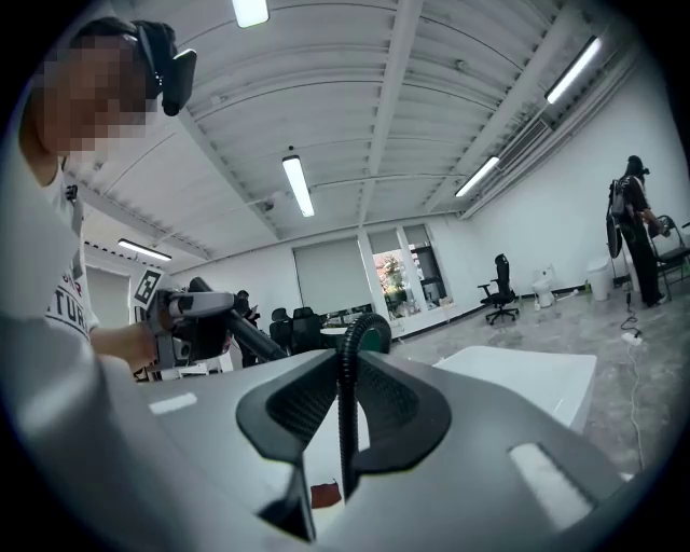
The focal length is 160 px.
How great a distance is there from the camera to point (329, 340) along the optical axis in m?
2.610

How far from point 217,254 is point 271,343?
441.7 centimetres

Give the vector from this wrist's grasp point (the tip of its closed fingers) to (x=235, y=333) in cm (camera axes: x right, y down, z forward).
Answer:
(-15.2, 3.5, 8.5)

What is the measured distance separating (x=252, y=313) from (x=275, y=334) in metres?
0.794

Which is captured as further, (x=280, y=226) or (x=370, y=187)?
(x=280, y=226)

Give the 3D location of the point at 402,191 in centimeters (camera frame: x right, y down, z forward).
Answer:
(109.0, -163.8, 304.7)

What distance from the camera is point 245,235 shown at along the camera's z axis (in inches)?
121.59

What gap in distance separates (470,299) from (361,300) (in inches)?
108.83

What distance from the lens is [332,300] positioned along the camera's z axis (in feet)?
11.845

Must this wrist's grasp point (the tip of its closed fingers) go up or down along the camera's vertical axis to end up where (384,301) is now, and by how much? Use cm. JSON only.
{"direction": "down", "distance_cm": 62.1}

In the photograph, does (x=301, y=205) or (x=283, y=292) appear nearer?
(x=301, y=205)

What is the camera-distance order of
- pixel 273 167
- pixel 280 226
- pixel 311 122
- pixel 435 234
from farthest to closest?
pixel 435 234, pixel 280 226, pixel 273 167, pixel 311 122

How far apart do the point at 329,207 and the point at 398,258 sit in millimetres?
2015

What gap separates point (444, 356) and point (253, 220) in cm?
389.4

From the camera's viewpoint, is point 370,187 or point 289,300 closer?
point 370,187

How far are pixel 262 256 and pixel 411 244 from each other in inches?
145.68

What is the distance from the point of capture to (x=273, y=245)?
3655 mm

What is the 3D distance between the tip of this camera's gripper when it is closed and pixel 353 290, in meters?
3.590

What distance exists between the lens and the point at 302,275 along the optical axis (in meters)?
3.690

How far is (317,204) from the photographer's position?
2877 mm

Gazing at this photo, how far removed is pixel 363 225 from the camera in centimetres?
392.8

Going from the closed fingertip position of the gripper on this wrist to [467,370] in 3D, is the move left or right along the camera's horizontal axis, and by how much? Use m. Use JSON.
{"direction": "right", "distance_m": 0.718}

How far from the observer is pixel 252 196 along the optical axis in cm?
217.0

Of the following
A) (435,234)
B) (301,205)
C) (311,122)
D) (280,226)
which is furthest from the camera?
(435,234)

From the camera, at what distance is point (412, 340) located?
10.185ft

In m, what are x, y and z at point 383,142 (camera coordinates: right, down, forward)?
(0.401, -1.528, 1.615)

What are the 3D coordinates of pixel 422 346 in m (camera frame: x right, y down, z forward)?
(1.295, 1.350, 2.606)
